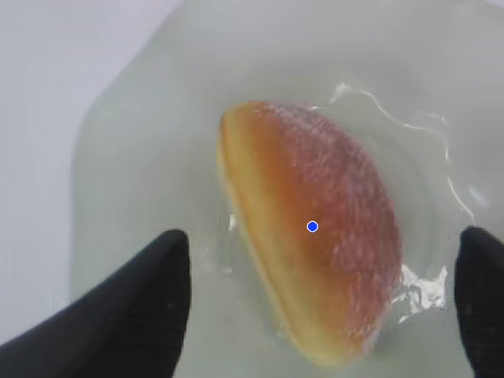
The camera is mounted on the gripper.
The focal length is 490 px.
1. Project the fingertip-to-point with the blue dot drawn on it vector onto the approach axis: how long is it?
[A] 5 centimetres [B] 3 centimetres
[B] 3 centimetres
